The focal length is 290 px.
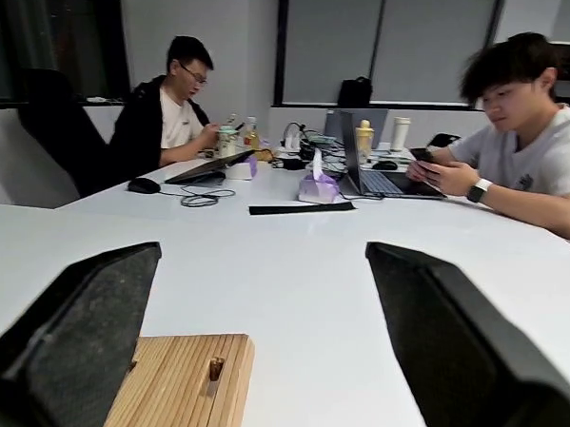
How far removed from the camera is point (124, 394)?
0.23m

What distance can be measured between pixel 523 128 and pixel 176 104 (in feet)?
3.89

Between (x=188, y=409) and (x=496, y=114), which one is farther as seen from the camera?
(x=496, y=114)

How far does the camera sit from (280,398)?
10.28 inches

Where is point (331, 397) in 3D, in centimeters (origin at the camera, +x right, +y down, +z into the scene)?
(4.4, 17.4, 26.6)

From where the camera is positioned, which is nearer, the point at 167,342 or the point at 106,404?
the point at 106,404

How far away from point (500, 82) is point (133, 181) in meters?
1.01

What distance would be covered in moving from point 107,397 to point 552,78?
1048 millimetres

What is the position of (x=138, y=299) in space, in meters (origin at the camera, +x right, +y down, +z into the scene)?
(-0.042, 0.025, 0.080)

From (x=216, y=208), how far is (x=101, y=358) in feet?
2.20

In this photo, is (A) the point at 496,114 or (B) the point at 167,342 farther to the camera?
(A) the point at 496,114

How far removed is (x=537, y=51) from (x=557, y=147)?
23.8 cm

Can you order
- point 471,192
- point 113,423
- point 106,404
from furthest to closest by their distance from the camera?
point 471,192 > point 113,423 > point 106,404

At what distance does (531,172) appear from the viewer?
0.82 m

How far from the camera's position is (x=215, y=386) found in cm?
23.6

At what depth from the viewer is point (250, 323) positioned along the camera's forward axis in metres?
0.35

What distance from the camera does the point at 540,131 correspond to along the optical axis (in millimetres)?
804

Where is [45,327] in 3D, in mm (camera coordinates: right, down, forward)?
(-45, 21, 51)

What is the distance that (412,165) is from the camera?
35.22 inches

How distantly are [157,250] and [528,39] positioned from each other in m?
1.01

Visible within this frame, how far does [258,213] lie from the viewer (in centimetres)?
69.7

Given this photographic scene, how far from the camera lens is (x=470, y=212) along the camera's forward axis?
75.7 centimetres

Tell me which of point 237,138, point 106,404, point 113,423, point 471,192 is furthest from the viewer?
point 237,138
